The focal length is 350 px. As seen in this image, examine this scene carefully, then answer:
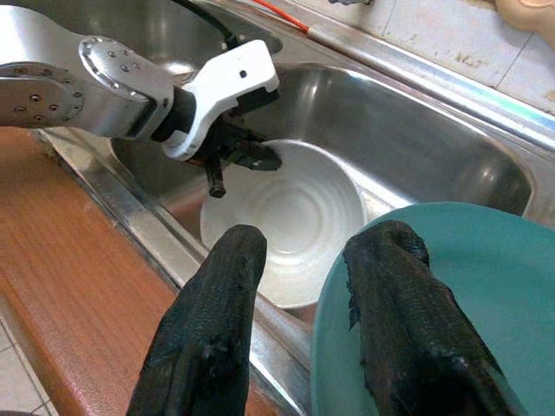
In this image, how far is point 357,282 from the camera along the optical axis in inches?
3.58

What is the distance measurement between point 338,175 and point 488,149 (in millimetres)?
195

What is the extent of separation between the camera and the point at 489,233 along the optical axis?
210mm

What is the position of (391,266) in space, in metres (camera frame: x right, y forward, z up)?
(0.026, 0.079, -0.014)

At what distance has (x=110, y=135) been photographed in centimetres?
25.8

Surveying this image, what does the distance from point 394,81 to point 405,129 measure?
7.5cm

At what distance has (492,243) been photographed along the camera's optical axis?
20.9 cm

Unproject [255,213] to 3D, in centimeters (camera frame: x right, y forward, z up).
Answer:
(-2.4, 39.0, -1.0)

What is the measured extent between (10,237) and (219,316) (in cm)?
18.2

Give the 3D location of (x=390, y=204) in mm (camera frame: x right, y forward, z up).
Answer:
(164, 501, 0)

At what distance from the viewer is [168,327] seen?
6.5 cm

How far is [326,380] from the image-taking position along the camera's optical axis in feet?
0.42

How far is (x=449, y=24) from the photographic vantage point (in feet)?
1.53

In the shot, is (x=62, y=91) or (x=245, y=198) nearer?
(x=62, y=91)

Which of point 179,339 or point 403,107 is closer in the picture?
point 179,339

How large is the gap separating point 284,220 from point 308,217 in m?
0.03

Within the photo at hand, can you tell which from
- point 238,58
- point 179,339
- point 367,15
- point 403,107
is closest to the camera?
point 179,339

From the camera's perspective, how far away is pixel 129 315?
0.17 m

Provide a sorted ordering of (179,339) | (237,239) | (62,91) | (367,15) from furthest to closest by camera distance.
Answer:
(367,15)
(62,91)
(237,239)
(179,339)

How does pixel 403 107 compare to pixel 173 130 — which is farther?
pixel 403 107

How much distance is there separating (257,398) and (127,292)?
0.08 metres

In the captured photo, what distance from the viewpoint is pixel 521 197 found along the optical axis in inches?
13.42

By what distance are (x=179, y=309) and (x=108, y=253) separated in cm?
14.4
